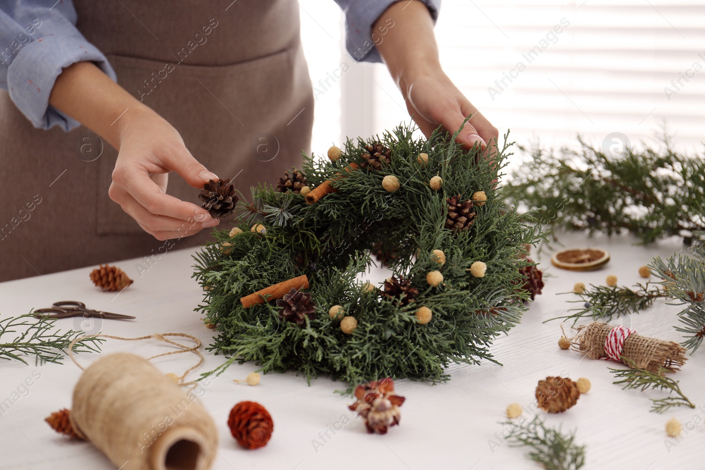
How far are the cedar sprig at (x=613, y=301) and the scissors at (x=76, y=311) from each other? About 53.8cm
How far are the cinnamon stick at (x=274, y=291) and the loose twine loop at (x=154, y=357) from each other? About 12.0cm
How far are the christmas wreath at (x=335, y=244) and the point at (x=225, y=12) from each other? About 43.7cm
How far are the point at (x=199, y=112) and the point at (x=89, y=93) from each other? About 24.0cm
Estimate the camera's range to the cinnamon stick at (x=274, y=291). About 78.7cm
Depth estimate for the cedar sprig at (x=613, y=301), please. About 89.7cm
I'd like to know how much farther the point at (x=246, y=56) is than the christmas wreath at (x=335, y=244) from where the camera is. About 33.5cm
